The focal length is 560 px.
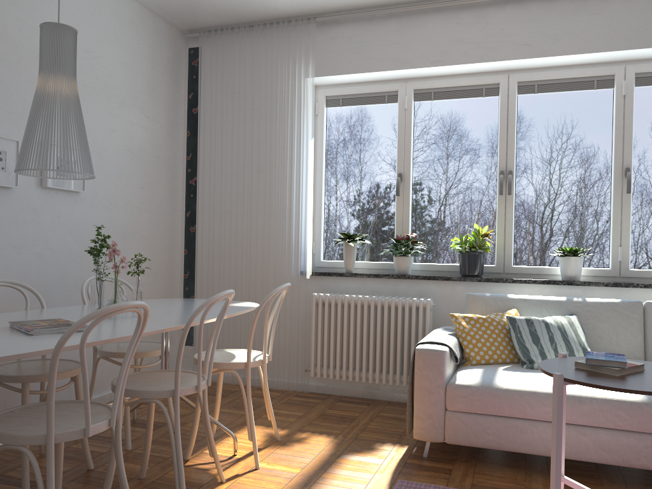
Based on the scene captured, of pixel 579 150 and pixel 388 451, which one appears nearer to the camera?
pixel 388 451

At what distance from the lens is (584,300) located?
3.46m

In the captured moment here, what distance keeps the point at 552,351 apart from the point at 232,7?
10.8 feet

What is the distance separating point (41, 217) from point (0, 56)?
92 centimetres

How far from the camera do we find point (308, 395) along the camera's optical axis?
14.1ft

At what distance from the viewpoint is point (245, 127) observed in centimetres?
449

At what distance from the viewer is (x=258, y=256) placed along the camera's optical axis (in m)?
4.46

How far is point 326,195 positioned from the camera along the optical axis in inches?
182

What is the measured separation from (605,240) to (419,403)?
6.44 feet

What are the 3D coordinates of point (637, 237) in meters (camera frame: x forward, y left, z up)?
(3.88, -2.14, 0.11)

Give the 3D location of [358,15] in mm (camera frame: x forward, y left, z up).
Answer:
(4203, -239, 1778)

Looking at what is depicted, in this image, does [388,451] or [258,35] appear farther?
[258,35]

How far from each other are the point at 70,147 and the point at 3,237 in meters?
1.32

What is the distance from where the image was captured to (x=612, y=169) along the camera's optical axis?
3.90 metres

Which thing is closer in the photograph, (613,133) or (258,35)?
(613,133)

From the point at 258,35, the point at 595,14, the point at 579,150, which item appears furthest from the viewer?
the point at 258,35

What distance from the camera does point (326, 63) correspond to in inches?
172

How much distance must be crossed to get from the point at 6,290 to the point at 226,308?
1.50 m

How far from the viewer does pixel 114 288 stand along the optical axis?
108 inches

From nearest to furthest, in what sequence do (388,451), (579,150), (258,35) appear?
(388,451) < (579,150) < (258,35)

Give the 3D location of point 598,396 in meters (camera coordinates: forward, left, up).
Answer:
(2.71, -1.30, -0.68)

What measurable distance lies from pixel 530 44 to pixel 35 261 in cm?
350

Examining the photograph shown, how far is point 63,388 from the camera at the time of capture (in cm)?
266
